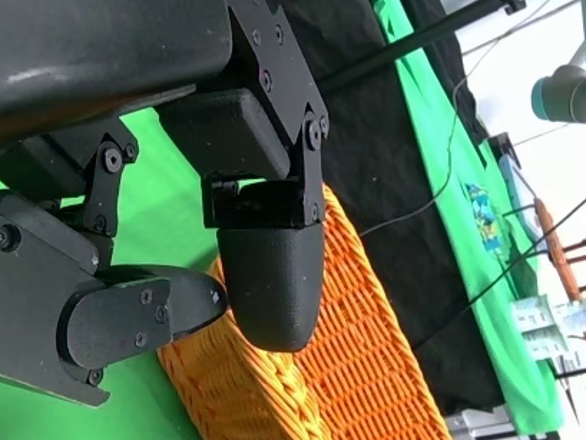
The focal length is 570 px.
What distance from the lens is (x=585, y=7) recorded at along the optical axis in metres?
1.26

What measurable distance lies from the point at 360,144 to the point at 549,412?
520 mm

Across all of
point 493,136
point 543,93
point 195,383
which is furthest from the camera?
point 493,136

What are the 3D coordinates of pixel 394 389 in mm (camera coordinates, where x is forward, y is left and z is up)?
(451, -80, -134)

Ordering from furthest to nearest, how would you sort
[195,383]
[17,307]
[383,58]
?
[383,58] > [195,383] > [17,307]

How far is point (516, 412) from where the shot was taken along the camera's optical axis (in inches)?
36.57

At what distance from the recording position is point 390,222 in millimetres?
925

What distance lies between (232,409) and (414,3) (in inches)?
38.12

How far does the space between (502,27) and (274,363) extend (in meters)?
1.76

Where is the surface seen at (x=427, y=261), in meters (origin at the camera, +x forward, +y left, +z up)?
(0.931, -0.216, -0.067)

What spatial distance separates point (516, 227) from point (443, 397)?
455 millimetres

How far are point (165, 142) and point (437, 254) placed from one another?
0.62 metres

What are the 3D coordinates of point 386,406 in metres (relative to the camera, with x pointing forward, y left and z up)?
(0.454, -0.073, -0.148)

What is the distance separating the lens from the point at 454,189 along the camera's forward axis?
35.99 inches

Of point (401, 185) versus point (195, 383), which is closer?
point (195, 383)

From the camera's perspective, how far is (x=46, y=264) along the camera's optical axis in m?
0.09

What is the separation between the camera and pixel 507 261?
1071 mm

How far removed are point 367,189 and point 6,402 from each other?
0.74 meters

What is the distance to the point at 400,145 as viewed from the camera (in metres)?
0.89

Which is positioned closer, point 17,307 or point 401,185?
point 17,307

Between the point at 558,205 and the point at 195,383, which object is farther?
the point at 558,205

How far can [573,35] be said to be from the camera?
67.49 inches

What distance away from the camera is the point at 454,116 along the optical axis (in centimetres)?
105.7
